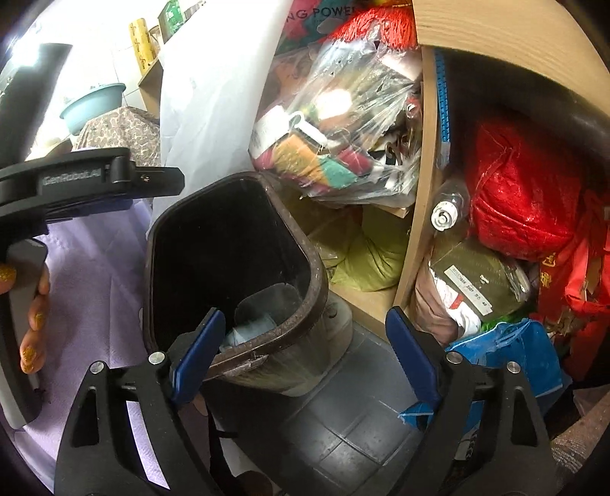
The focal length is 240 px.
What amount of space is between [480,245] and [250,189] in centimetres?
39.5

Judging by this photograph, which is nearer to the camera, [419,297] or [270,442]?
[419,297]

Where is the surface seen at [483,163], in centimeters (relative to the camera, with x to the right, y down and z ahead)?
(22.4, -10.4, 21.9)

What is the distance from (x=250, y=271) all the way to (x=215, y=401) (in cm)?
48.5

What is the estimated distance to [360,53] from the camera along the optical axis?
19.7 cm

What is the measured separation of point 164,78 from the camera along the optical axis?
464 millimetres

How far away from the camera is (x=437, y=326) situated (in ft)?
1.352

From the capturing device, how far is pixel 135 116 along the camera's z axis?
2.105 feet

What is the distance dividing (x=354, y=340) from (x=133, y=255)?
2.013ft

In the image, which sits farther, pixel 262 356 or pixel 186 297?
pixel 186 297

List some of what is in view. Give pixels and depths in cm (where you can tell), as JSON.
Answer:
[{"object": "clear bag", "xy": [343, 126]}, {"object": "wooden shelf", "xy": [419, 229], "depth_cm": 31.5}, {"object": "blue bag", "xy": [507, 355]}, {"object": "bin", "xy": [305, 274]}]

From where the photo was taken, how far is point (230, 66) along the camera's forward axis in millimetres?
196

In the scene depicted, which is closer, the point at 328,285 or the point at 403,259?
the point at 328,285

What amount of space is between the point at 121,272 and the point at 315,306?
25.9 centimetres

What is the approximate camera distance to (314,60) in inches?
9.67

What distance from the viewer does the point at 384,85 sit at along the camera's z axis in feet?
0.676

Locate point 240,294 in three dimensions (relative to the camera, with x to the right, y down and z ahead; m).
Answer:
(-0.156, 0.115, 0.540)

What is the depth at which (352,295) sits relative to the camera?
0.621 m
